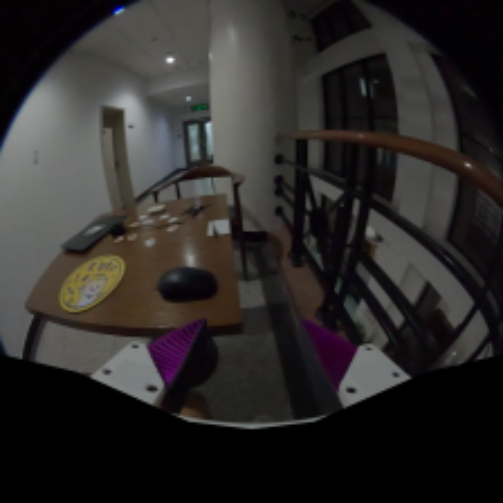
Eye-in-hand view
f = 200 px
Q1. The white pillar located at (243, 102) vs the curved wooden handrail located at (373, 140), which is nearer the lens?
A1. curved wooden handrail

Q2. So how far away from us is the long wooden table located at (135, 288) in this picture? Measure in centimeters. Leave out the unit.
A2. 34.6

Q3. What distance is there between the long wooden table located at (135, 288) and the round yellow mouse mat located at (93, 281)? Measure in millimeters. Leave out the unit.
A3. 147

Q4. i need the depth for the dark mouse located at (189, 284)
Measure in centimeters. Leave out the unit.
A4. 32.4

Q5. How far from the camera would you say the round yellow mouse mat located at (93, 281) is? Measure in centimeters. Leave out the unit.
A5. 35.2

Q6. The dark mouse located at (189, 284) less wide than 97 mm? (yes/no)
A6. Yes.

